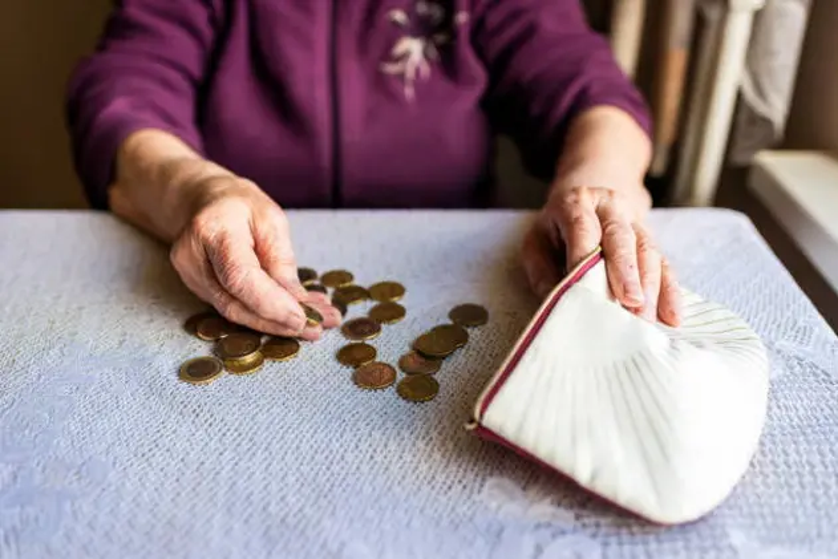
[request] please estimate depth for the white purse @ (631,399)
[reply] 26.4 in.
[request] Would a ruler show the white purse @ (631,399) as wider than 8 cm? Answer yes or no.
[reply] yes
